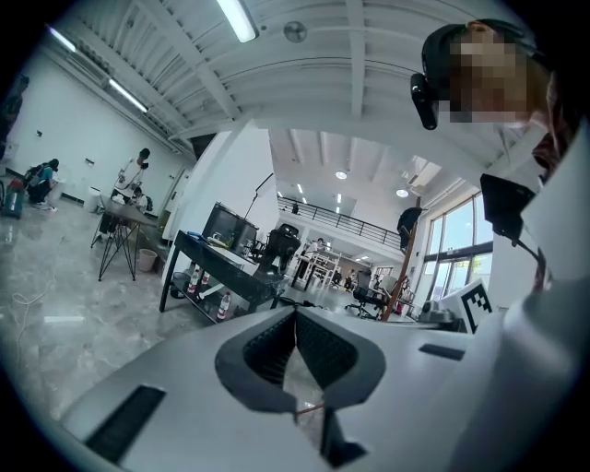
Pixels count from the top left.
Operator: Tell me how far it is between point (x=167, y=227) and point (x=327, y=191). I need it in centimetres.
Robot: roughly 672.8 centimetres
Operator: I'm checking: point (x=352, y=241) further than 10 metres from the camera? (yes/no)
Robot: No
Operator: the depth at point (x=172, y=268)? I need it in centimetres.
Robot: I'd estimate 103.5 centimetres.
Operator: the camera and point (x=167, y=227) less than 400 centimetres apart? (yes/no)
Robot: Yes
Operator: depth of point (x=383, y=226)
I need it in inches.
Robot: 236.7 inches, roughly.
